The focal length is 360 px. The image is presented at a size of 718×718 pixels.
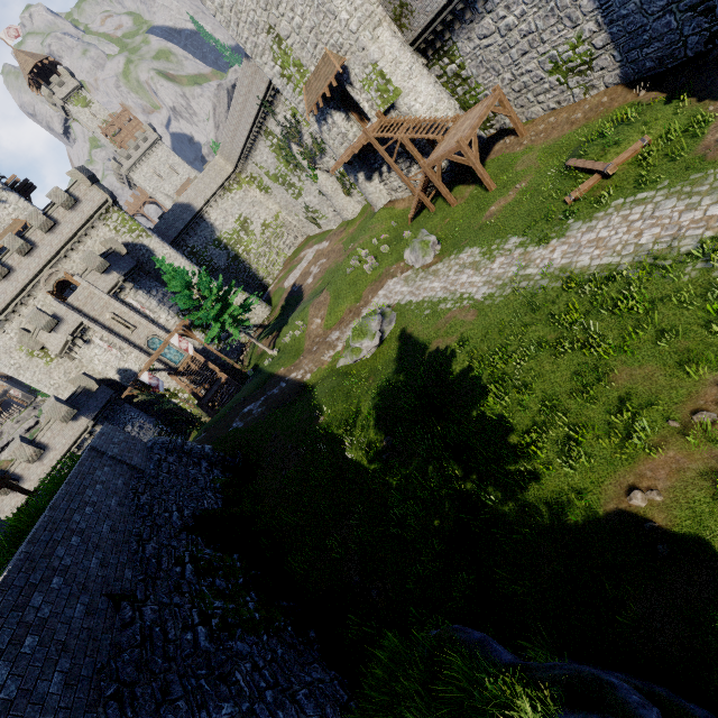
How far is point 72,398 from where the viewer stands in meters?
31.6

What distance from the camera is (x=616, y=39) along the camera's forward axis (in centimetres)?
1464

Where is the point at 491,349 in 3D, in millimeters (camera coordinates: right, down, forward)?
(4652, -334, 12562)

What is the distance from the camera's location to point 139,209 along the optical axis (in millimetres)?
77125

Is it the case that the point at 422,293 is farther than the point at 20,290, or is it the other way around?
the point at 20,290

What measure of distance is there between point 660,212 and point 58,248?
152 ft

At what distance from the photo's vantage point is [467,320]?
48.0ft

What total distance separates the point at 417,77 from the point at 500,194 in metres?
9.63

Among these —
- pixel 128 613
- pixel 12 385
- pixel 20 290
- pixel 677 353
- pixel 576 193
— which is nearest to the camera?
pixel 128 613

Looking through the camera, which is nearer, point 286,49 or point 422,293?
point 422,293

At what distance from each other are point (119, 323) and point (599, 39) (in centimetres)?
4093

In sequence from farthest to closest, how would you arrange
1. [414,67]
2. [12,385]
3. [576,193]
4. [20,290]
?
[12,385] → [20,290] → [414,67] → [576,193]

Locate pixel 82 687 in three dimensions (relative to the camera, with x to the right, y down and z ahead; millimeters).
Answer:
(-4255, 5049, 5523)

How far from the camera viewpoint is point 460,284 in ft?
54.7

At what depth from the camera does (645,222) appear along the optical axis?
1095 cm

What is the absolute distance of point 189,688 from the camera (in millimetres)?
6281

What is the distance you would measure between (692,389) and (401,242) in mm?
20707

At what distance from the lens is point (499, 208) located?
59.2 feet

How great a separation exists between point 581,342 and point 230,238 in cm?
5015

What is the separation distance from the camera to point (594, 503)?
7551 millimetres

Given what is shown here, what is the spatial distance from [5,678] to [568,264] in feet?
52.9

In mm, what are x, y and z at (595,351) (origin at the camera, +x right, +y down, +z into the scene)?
(6295, -194, 9570)
